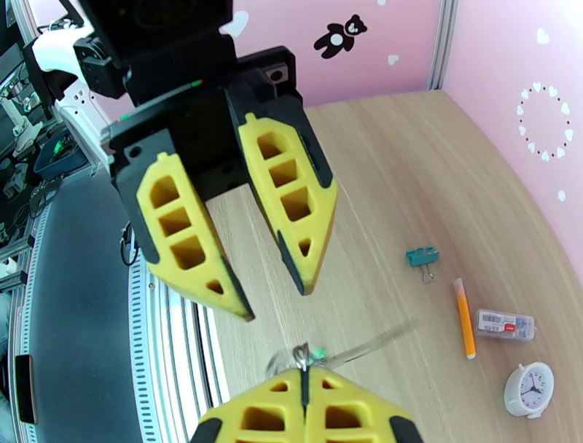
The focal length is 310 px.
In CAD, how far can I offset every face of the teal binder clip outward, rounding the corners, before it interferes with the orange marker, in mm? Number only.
34
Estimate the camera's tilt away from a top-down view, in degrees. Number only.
35
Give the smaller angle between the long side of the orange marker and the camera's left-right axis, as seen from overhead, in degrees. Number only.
90
